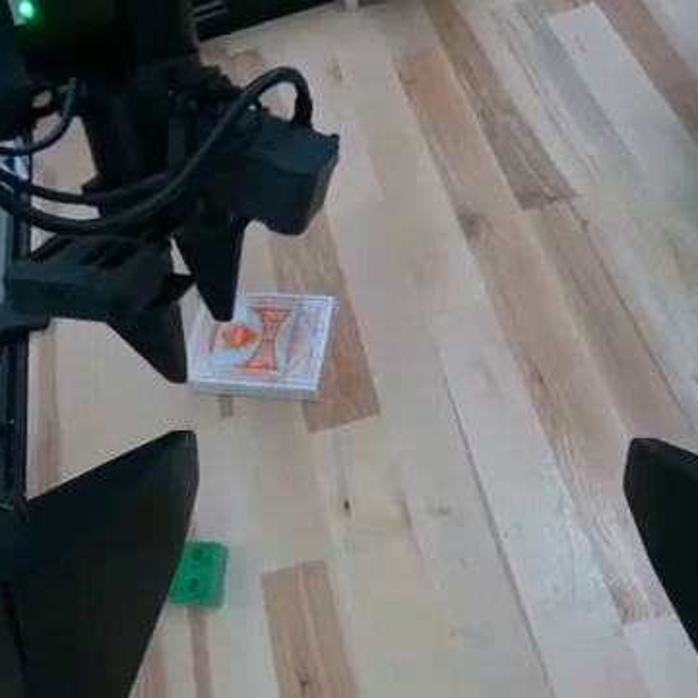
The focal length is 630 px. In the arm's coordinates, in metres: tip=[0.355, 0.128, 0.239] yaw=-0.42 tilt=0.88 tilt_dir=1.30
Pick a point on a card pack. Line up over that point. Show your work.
Card pack: at (262, 348)
Where the gripper would land: (460, 619)
Gap right in the picture ≈ -0.110 m
Gap up in the picture ≈ 0.159 m
Picture right, in the arm's axes = (cos(yaw), sin(yaw)) = (cos(-0.42), sin(-0.42)) = (0.913, -0.408)
Picture up, in the arm's axes = (-sin(yaw), cos(yaw)) = (0.408, 0.913)
Move = gap right × picture right + gap up × picture up = -0.110 × (0.913, -0.408) + 0.159 × (0.408, 0.913) = (-0.036, 0.190) m
New position = tip + move = (0.355, 0.128) + (-0.036, 0.190) = (0.319, 0.318) m
Distance to move = √((-0.036)² + 0.190²) = 0.193 m
Already lined up (within 0.02 m)? 0.193 ≥ 0.02, so no
